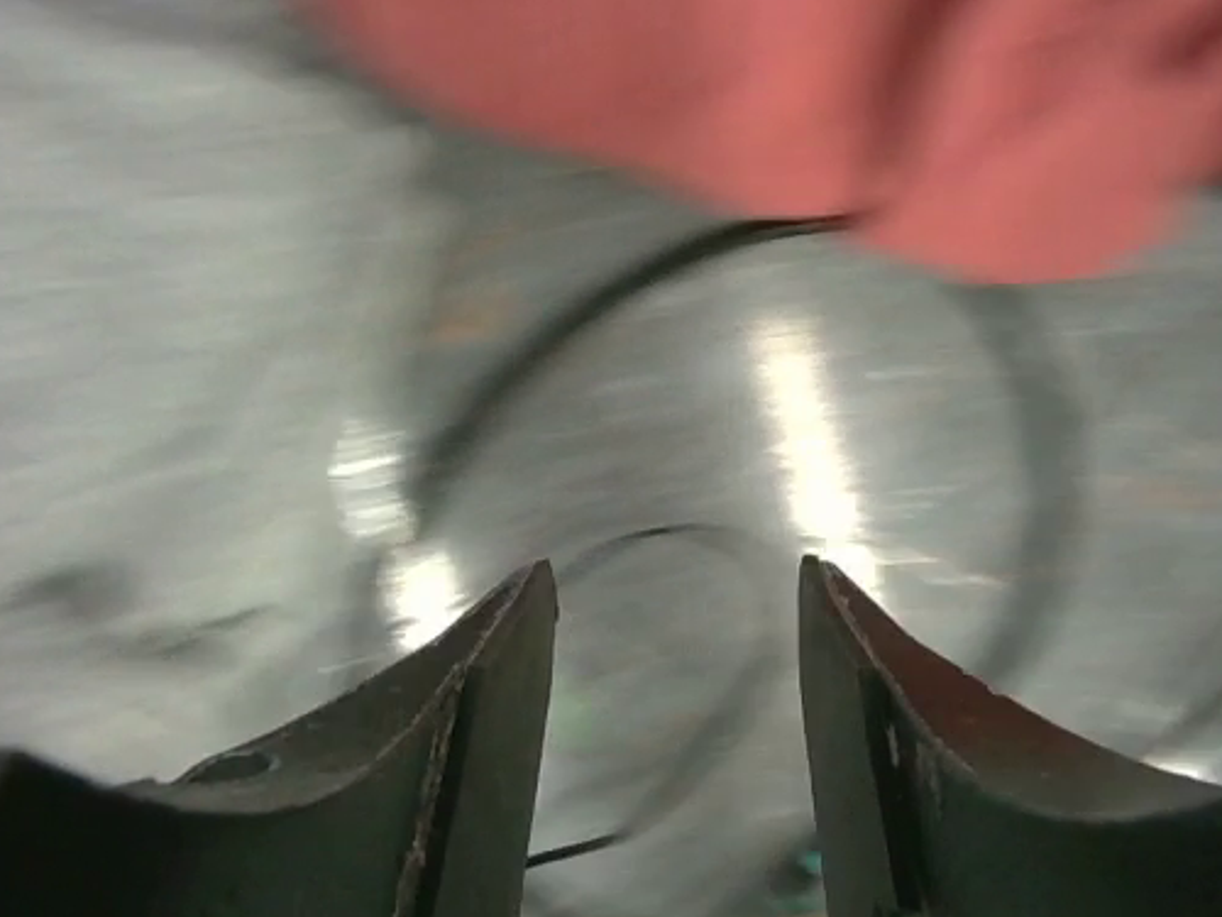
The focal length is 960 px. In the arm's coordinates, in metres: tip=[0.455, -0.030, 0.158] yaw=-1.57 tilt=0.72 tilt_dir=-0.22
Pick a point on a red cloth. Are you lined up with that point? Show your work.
Red cloth: pixel (927, 55)
Going straight down, the gripper lands at: (586, 440)
Offset right in the picture ≈ 0.092 m
Offset up in the picture ≈ 0.109 m
Picture right, in the arm's axes = (cos(yaw), sin(yaw)) = (cos(-1.57), sin(-1.57)) = (0.001, -1.000)
Picture up, in the arm's axes = (-sin(yaw), cos(yaw)) = (1.000, 0.001)
Move = offset right × picture right + offset up × picture up = 0.092 × (0.001, -1.000) + 0.109 × (1.000, 0.001) = (0.109, -0.092) m
Target = tip + move = (0.455, -0.030) + (0.109, -0.092) = (0.564, -0.122) m
Distance to move = √(0.109² + (-0.092)²) = 0.143 m
Lined up (within 0.02 m)? 0.143 ≥ 0.02, so no
